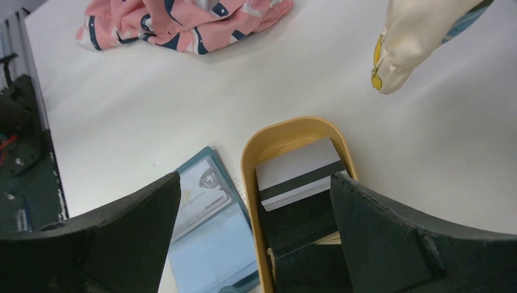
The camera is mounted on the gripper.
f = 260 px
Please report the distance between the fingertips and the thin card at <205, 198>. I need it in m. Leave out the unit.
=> 0.162
